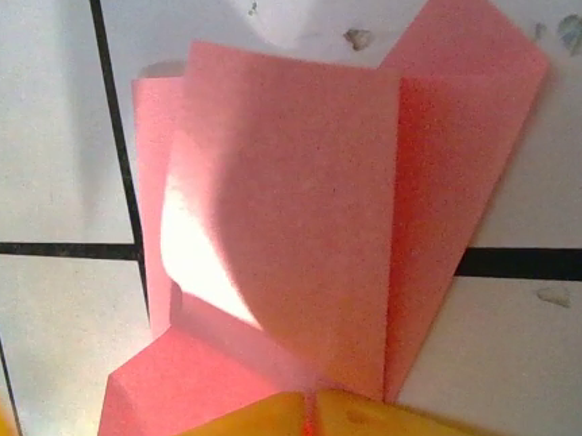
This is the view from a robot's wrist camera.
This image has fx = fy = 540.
<question>What's the z-distance of the crumpled paper plane located at (x=288, y=204) from the camera? Report lengths in centimetres.</question>
<answer>approximately 8.5cm</answer>
<question>The surface at (x=104, y=103) is how far from the camera? Report lengths in centimetres.</question>
<answer>approximately 11.8cm</answer>
<question>How far is the surface at (x=355, y=309) away from the crumpled paper plane located at (x=288, y=204)? Report lengths in centimetres.</question>
<answer>approximately 2.0cm</answer>
<question>From the camera's point of view, is the surface at (x=338, y=336) more than 4cm away?</question>
<answer>yes</answer>
<question>the depth at the surface at (x=489, y=184)? Report lengths in centimetres.</question>
<answer>approximately 6.6cm</answer>
<question>is the surface at (x=176, y=312) behind the surface at (x=355, y=309) depth-wise</question>
<answer>yes</answer>
<question>Camera distance of the surface at (x=497, y=66)? Report lengths in centimetres.</question>
<answer>approximately 6.3cm</answer>
<question>If you measured straight from the surface at (x=497, y=66) to the surface at (x=104, y=103) with a ruler, what would you get? Report lengths in centimetres.</question>
<answer>approximately 8.6cm</answer>
